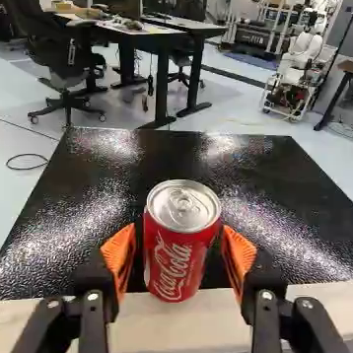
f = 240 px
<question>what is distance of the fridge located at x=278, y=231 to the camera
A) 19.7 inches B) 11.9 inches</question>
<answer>B</answer>
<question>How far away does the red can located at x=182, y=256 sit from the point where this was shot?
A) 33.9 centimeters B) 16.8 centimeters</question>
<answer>B</answer>
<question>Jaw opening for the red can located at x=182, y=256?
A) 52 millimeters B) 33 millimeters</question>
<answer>A</answer>
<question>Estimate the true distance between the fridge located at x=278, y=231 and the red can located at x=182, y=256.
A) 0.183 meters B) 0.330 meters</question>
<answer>A</answer>
